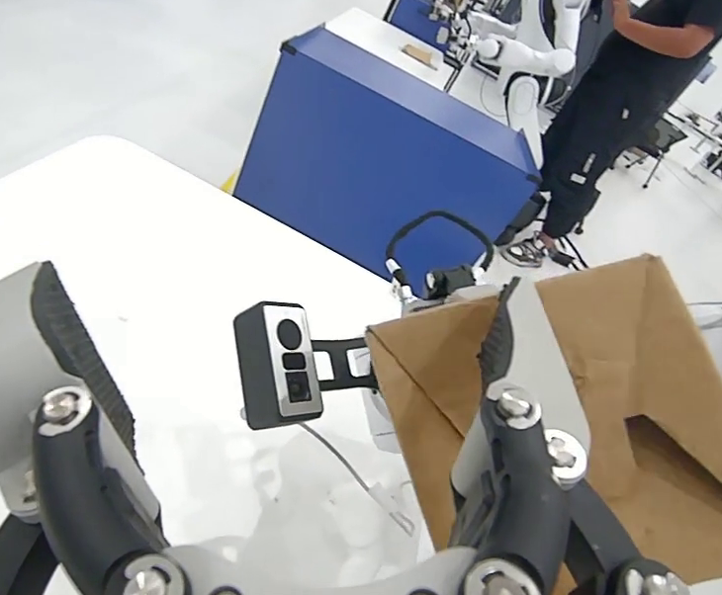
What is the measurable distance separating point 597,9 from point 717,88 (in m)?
5.559

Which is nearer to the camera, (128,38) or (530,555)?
(530,555)

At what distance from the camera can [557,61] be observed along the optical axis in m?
1.957

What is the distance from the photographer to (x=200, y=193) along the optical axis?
0.668m

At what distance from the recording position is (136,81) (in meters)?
2.159

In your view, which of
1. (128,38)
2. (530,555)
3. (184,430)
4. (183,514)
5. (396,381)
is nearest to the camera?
(530,555)

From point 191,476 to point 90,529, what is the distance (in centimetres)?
37.4

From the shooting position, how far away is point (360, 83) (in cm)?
96.1

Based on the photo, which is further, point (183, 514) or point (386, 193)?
point (386, 193)

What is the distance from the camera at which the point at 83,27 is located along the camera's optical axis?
2.304 m

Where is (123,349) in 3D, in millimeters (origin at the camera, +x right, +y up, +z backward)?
(-234, -52, -448)

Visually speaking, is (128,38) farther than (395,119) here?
Yes

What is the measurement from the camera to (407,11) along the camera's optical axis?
262.3 cm

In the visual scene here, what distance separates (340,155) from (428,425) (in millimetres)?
961

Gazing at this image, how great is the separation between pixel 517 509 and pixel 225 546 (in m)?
0.369

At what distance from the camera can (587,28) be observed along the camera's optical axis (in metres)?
2.155

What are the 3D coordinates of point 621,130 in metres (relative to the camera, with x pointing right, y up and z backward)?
(1.167, 0.746, -2.155)

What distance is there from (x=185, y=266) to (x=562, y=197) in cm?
227.4

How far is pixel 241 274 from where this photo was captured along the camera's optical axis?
59.7cm

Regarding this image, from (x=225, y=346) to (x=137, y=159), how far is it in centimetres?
34.4

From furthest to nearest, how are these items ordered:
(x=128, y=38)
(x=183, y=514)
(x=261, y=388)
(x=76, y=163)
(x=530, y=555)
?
1. (x=128, y=38)
2. (x=76, y=163)
3. (x=183, y=514)
4. (x=261, y=388)
5. (x=530, y=555)

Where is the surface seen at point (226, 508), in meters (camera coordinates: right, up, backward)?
(-0.113, -0.179, -0.395)

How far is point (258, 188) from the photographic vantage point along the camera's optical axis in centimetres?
112.9
